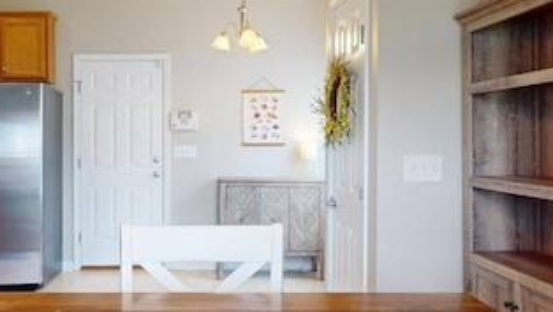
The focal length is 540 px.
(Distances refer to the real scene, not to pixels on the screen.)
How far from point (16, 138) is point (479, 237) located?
325 centimetres

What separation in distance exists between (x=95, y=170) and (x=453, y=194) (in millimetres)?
3308

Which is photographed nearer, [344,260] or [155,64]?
[344,260]

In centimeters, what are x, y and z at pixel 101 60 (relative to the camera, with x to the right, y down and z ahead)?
(-158, -85, 467)

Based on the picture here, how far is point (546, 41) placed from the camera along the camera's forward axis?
7.66ft

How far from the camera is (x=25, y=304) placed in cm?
125

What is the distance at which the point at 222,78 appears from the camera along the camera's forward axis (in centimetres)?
486

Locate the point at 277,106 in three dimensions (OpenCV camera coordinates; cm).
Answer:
(-1, -45, 494)

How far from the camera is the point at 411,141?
2396 millimetres

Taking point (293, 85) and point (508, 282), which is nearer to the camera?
point (508, 282)

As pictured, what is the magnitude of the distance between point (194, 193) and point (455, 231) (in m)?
2.88

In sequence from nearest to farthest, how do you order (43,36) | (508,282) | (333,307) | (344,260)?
(333,307), (508,282), (344,260), (43,36)

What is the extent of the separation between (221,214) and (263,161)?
0.68 m

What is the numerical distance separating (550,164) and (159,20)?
3.47m

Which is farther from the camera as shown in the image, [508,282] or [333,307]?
[508,282]

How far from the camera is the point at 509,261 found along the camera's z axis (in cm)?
223

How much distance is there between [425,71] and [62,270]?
3696 mm

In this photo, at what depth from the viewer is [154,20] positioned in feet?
15.6

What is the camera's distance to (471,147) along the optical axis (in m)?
2.36

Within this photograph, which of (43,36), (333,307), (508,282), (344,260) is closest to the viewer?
(333,307)

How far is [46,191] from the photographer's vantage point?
413 centimetres

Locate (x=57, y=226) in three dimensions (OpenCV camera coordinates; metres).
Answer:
(-1.90, 0.61, 4.50)

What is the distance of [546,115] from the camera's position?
2.38 metres
